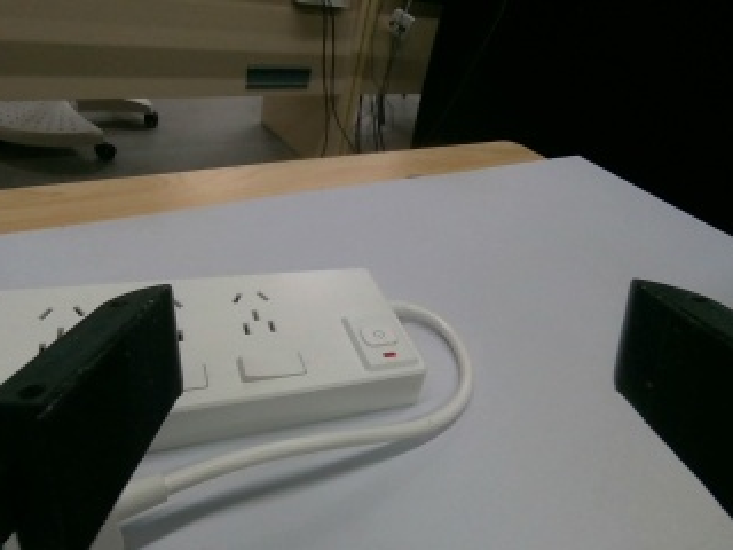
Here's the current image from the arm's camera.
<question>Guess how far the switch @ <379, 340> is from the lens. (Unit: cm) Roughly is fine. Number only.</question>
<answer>25</answer>
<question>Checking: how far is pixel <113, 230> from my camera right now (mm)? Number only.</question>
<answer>324</answer>
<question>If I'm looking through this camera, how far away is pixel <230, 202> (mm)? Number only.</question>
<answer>384</answer>
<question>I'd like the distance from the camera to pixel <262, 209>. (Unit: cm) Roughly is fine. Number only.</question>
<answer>39</answer>
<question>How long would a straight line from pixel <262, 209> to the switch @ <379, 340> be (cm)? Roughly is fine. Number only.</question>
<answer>18</answer>
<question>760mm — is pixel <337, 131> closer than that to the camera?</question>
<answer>No.</answer>
